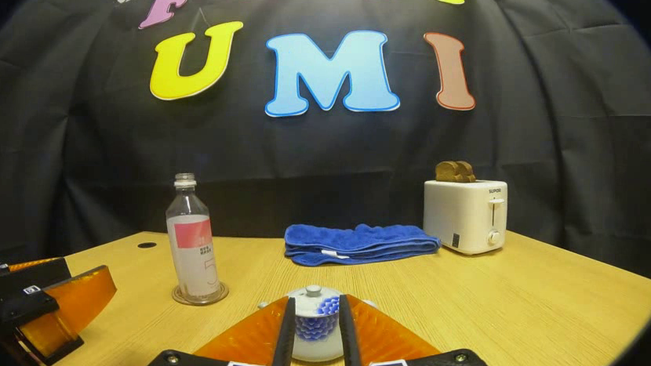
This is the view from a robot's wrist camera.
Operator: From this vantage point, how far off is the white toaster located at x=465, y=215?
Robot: About 45.3cm
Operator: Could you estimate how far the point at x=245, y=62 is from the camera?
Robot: About 66.5cm
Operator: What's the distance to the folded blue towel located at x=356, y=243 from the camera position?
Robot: About 52.9cm
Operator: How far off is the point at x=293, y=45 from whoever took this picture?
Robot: About 66.9cm
